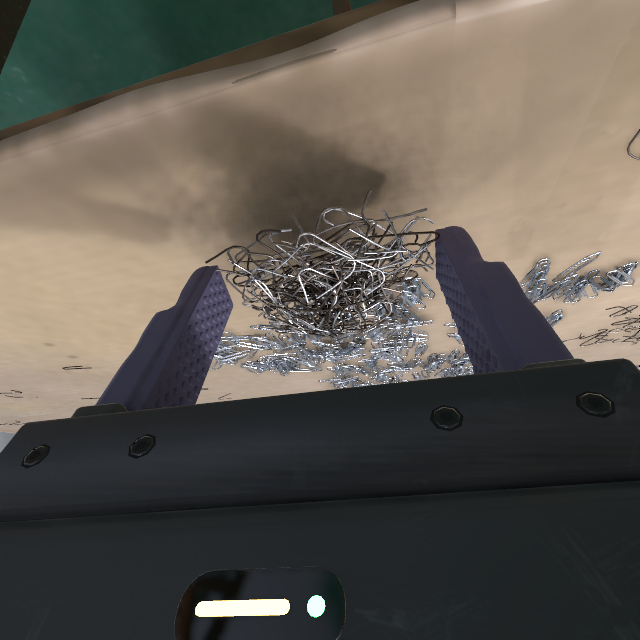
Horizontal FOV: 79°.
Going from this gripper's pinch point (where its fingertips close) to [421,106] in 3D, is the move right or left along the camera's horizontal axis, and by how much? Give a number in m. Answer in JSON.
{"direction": "right", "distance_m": 0.030}

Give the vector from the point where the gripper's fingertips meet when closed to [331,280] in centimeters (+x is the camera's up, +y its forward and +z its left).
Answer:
(-0.3, 0.8, -0.2)

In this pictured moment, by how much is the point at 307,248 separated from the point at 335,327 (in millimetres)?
48

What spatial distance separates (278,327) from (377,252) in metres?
0.073

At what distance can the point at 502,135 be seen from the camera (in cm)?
13.7

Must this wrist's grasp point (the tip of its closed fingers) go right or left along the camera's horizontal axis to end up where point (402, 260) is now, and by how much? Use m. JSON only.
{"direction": "right", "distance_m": 0.028}

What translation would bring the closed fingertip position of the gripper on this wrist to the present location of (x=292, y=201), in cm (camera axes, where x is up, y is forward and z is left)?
(3.0, 1.0, 1.4)

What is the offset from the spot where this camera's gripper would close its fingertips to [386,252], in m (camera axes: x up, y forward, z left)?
(0.004, -0.016, -0.021)

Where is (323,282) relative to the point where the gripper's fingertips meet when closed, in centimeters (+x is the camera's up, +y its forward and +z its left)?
(-0.5, -0.5, 0.1)

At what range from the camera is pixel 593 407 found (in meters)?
0.055

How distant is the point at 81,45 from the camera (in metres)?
0.799

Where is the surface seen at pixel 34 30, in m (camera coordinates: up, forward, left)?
(0.576, 0.769, 0.568)

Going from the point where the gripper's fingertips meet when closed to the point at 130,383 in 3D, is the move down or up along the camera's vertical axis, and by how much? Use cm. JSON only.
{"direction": "down", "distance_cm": 3.6}

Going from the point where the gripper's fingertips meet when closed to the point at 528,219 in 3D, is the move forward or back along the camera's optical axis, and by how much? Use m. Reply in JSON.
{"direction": "forward", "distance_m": 0.031}

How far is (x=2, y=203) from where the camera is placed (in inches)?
6.00

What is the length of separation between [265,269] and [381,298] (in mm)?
56

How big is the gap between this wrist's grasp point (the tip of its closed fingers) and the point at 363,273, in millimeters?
22

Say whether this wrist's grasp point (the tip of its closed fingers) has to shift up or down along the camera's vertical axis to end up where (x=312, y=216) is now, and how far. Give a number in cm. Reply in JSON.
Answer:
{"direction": "up", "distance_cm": 2.6}

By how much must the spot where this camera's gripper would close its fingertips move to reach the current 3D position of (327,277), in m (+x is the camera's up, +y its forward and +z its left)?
(-0.004, -0.007, 0.000)

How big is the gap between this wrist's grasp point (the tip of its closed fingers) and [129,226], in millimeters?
91
